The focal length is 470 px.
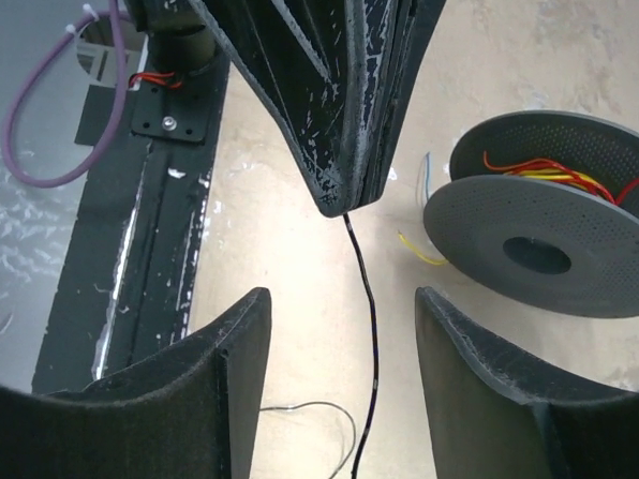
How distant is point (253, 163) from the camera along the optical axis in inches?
18.69

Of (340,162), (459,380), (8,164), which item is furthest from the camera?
(8,164)

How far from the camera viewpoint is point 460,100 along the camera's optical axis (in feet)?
1.753

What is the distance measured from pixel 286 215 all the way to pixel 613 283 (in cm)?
29.0

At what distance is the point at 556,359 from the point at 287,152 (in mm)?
345

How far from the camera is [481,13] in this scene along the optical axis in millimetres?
581

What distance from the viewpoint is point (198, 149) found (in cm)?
46.8

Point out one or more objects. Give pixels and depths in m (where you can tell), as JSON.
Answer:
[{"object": "black spool", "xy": [554, 236], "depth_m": 0.334}, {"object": "strand", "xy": [375, 345]}]

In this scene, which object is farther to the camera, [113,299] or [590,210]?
[113,299]

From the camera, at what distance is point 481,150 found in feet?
1.274

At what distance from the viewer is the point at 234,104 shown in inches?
19.41

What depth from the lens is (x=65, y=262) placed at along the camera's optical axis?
1.358ft

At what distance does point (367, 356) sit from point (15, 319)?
0.300 m

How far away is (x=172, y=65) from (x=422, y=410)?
1.342 ft

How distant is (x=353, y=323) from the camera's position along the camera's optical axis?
1.436 ft

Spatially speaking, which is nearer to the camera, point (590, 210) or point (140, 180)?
point (590, 210)

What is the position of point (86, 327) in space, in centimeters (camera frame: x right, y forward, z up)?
(-19.5, 39.9, -7.4)

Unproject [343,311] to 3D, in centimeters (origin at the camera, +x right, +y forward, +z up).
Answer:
(2.3, 44.0, -6.8)
